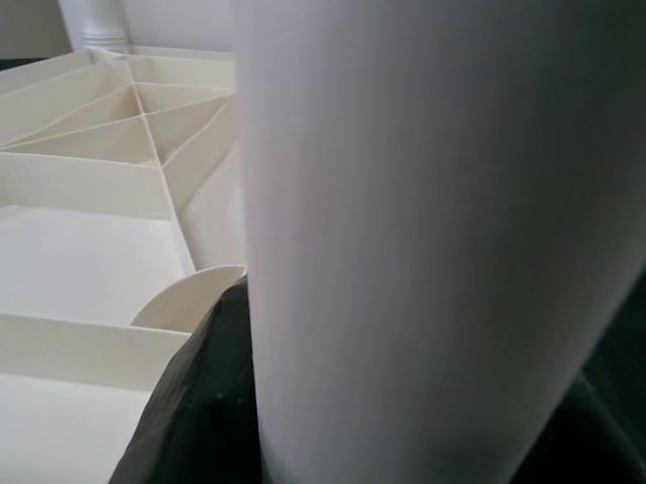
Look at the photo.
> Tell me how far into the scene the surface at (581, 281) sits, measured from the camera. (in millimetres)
I'd estimate 48 mm.
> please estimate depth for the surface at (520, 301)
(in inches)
That's 1.9 in.
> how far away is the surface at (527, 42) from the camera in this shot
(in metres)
It's 0.037 m away.
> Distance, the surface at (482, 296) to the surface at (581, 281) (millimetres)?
Somewhere around 13 mm.
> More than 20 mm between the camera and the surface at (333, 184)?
yes
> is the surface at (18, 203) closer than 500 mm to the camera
yes
